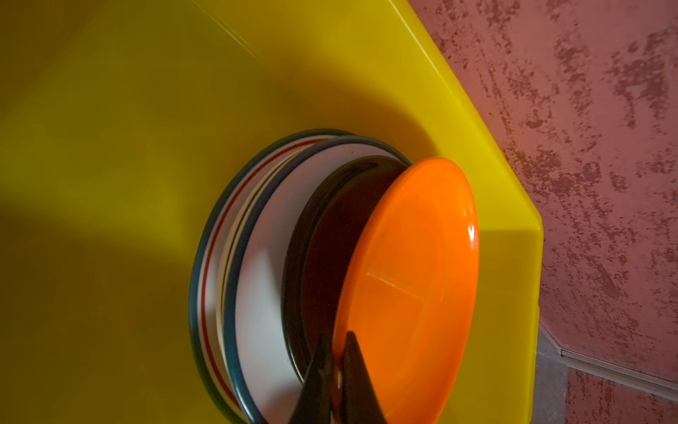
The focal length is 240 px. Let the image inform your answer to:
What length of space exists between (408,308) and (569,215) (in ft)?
0.789

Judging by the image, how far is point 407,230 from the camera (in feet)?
0.457

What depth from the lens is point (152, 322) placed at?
0.126m

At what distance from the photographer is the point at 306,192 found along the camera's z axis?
12.6 centimetres

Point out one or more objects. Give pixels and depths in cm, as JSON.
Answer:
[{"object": "black plate", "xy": [322, 249], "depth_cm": 12.3}]

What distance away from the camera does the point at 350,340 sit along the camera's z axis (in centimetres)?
8.7

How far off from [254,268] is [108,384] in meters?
0.091

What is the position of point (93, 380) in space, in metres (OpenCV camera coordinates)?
(-0.114, 0.075, 0.112)

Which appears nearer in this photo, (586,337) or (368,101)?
(368,101)

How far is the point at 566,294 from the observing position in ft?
1.332

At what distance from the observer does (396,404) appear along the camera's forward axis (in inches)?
5.58

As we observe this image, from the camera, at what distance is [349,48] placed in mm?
133

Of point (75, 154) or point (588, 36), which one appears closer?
point (75, 154)

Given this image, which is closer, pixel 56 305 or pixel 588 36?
pixel 56 305

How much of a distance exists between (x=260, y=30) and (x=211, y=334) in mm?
161

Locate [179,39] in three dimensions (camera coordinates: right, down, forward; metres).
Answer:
(-0.091, -0.093, 0.138)

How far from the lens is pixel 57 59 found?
0.357 ft

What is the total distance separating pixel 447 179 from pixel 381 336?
93 mm
